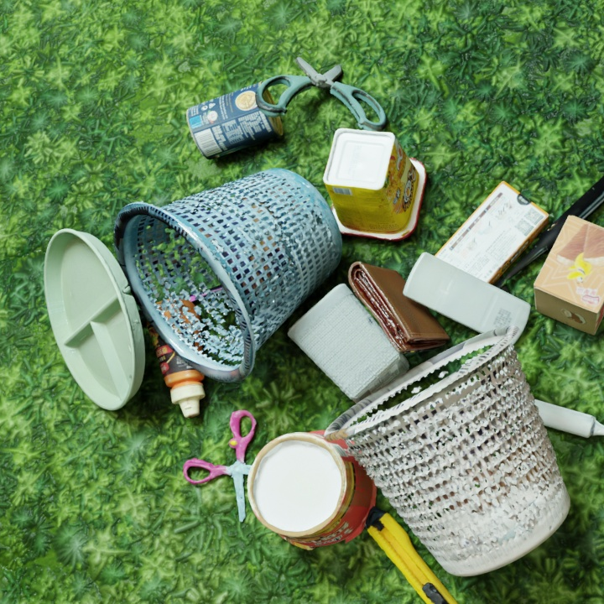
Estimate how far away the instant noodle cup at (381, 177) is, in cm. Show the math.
Edges: (374, 130), (374, 238)
Physical size parallel to the image plane ≈ 13.3 cm
Size in pixels = 238 − 130 = 108 px
Focal length ≈ 770 px
Distance = focal length × physical size / size in pixels = 770 × 13.3 / 108 = 94.8 cm
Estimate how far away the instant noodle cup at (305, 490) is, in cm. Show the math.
Edges: (248, 490), (377, 490)
Physical size parallel to the image plane ≈ 14.4 cm
Size in pixels = 377 − 248 = 129 px
Distance = focal length × physical size / size in pixels = 770 × 14.4 / 129 = 86.0 cm
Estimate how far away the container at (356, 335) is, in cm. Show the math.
Edges: (313, 305), (380, 387)
Physical size parallel to the image plane ≈ 12.5 cm
Size in pixels = √((380 − 313)² + (387 − 305)²) = 106 px
Distance = focal length × physical size / size in pixels = 770 × 12.5 / 106 = 90.8 cm
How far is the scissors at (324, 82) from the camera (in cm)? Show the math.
Edges: (255, 95), (385, 113)
Physical size parallel to the image plane ≈ 17.4 cm
Size in pixels = √((385 − 255)² + (113 − 95)²) = 131 px
Distance = focal length × physical size / size in pixels = 770 × 17.4 / 131 = 102.3 cm
